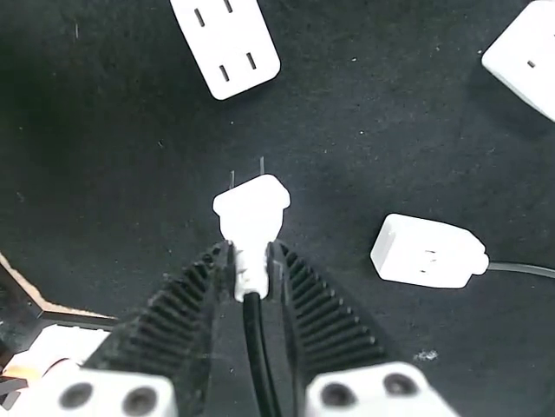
| the white plug seen at (414, 251) observed depth (centimeters) | 20 |
| length (the white plug seen at (414, 251)) (centimeters) | 6 |
| width across the white plug seen at (414, 251) (centimeters) | 3 |
